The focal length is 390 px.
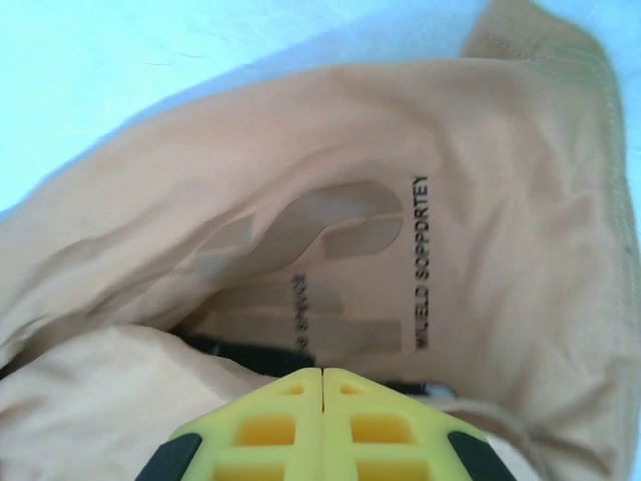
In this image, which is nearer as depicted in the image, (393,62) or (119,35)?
(393,62)

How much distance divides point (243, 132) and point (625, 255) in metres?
0.168

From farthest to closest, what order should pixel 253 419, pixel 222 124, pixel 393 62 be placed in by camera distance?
pixel 222 124, pixel 393 62, pixel 253 419

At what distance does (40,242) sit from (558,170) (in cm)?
27.0

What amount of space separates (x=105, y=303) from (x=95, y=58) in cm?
13.3

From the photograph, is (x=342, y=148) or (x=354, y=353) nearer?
(x=342, y=148)

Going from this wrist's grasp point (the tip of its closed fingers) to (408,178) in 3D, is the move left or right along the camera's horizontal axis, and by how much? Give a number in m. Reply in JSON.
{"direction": "right", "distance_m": 0.038}

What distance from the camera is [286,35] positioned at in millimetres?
178

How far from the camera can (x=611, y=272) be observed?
0.156 m

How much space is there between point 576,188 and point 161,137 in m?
0.190

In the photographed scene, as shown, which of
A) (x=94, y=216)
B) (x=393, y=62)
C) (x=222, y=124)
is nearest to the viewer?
(x=393, y=62)

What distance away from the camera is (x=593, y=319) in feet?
0.522

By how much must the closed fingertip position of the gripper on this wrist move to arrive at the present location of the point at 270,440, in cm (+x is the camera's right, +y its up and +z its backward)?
(-1.0, -0.2, 2.0)

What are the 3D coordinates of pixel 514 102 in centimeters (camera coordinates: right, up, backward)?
(7.8, 5.5, -15.4)

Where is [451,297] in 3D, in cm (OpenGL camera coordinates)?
(6.0, -2.5, -17.5)

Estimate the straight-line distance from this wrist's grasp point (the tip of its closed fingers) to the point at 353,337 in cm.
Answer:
9.8

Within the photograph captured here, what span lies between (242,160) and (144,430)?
160 mm

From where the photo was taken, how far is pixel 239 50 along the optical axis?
0.185 m

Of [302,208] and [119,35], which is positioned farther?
[119,35]

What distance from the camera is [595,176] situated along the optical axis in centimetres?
15.3

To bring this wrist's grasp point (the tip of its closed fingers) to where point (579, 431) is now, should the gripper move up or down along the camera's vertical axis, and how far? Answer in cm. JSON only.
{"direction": "down", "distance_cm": 4.6}

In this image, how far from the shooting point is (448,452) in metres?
0.057

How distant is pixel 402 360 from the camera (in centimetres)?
18.5

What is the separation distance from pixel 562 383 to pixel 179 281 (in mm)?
184

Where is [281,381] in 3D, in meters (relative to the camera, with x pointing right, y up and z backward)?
(-0.007, -0.029, -0.082)

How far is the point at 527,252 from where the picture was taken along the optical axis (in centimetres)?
16.5

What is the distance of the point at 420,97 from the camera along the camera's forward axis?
6.18 inches
